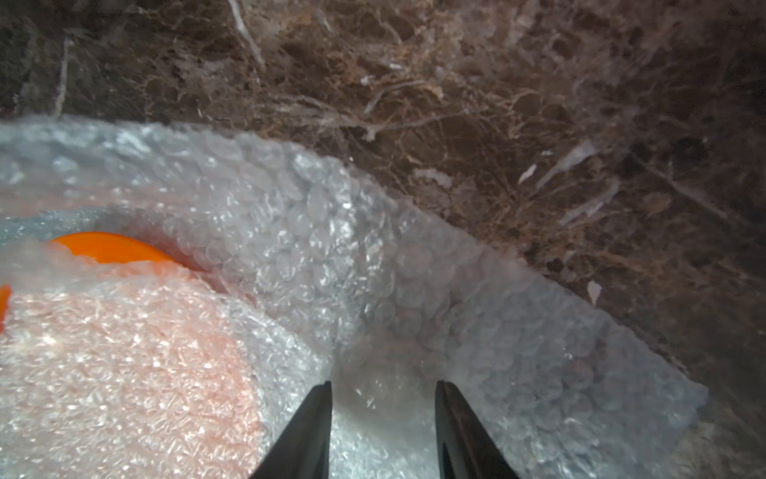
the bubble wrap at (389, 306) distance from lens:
11.7 cm
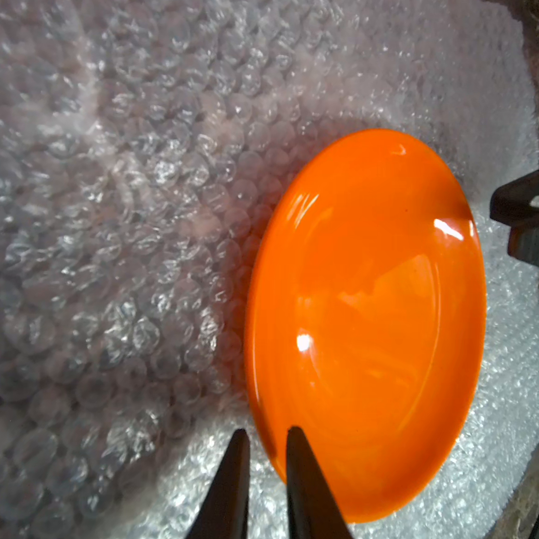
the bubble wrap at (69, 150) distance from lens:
8.8 cm
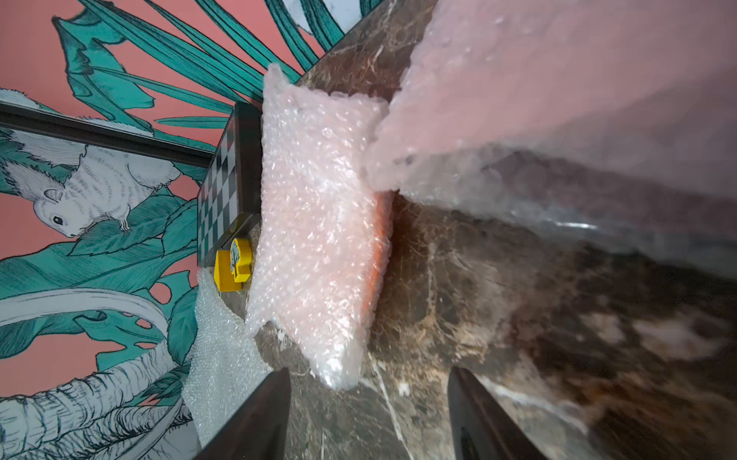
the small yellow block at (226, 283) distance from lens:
35.9 cm
